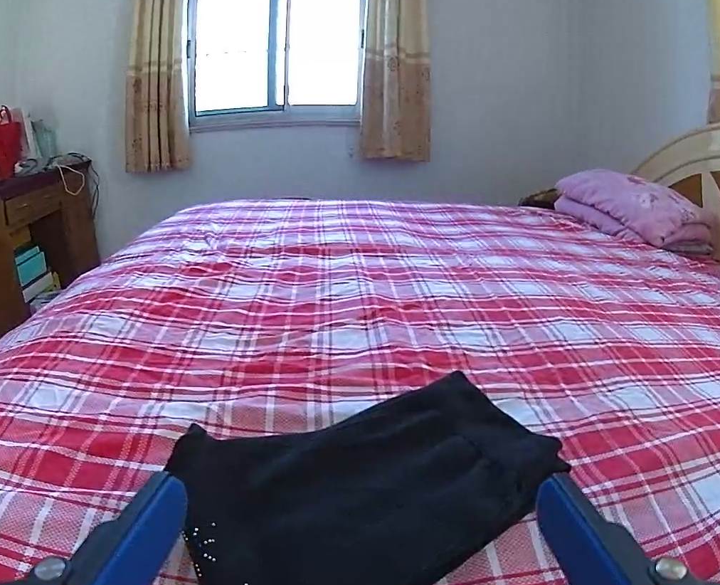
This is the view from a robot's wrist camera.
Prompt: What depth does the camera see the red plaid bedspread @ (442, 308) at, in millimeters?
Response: It's roughly 661 millimeters from the lens.

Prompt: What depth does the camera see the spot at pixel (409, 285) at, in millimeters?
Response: It's roughly 743 millimeters from the lens.

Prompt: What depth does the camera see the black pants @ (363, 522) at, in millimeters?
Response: It's roughly 275 millimeters from the lens.

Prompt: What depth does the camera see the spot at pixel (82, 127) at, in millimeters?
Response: It's roughly 2091 millimeters from the lens.

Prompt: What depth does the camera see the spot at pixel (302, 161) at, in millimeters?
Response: It's roughly 2334 millimeters from the lens.

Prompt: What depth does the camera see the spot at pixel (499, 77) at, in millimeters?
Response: It's roughly 2206 millimeters from the lens.

